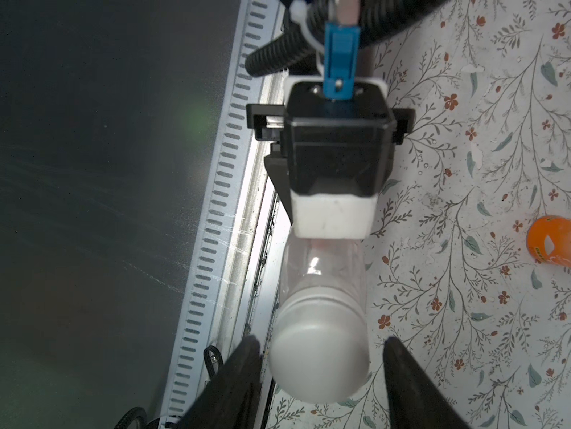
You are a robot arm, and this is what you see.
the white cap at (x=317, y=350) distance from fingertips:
1.1 cm
